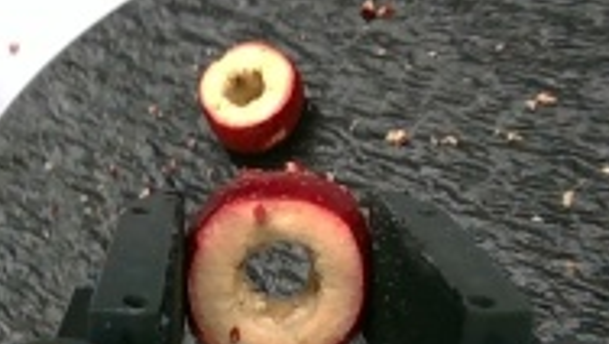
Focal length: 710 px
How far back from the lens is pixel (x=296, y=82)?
Estimated at 190 millimetres.
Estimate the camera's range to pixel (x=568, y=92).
I'd estimate 181 millimetres.
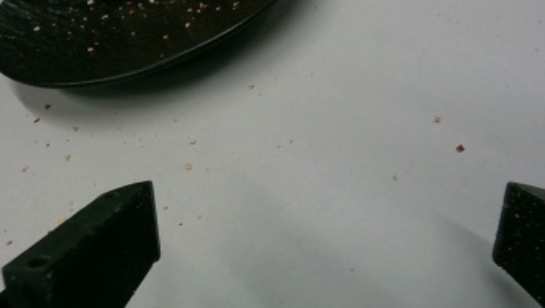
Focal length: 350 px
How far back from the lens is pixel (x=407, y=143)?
Estimated at 129 millimetres.
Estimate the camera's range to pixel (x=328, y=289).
I'd estimate 105 millimetres.
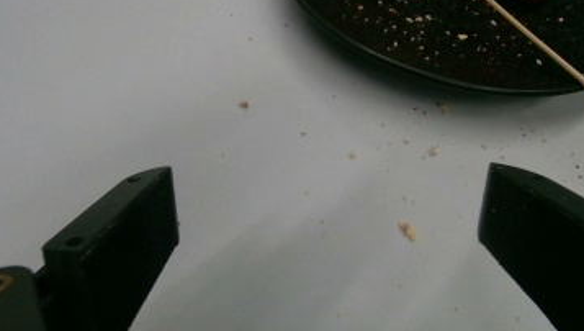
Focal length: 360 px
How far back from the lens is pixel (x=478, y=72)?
Estimated at 165 millimetres.
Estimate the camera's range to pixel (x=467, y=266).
I'd estimate 134 millimetres.
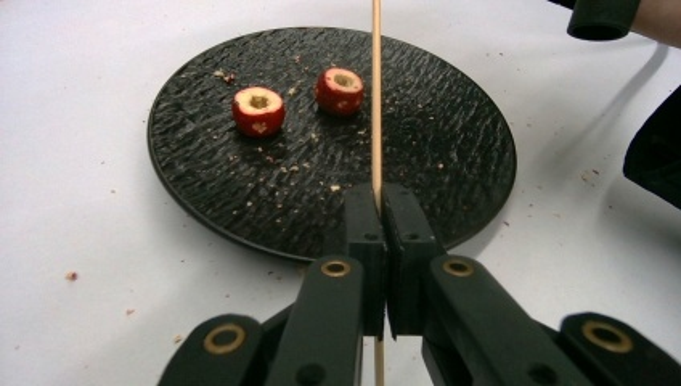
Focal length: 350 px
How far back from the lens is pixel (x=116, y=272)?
Estimated at 152 millimetres.
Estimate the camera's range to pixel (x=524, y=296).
I'd estimate 165 millimetres.
